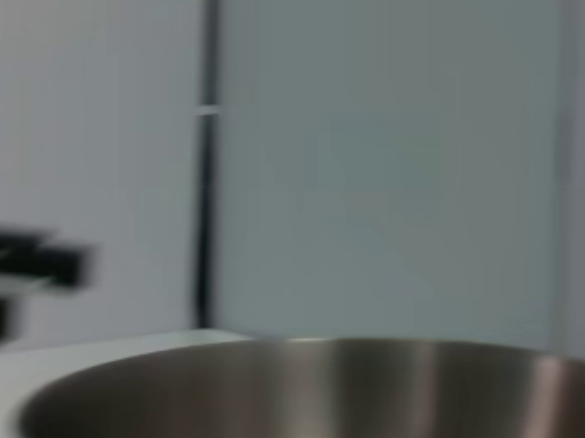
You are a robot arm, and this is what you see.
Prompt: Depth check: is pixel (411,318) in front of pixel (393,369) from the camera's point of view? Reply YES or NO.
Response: NO

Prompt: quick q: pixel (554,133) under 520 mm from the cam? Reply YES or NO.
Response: NO

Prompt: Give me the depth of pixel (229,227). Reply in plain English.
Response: Estimated at 1037 mm.

